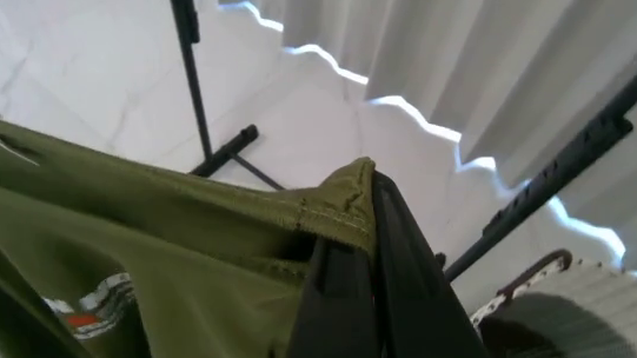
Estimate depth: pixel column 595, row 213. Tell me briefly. It's roughly 46.1 inches from the lens.
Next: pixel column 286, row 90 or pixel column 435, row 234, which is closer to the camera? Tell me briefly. Pretty sure it's pixel column 435, row 234.
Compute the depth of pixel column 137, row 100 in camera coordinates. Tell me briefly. About 51.9 inches from the camera.
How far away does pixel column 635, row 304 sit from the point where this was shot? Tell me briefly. Depth: 25.9 inches.
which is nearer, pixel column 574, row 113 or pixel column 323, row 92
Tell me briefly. That would be pixel column 574, row 113.
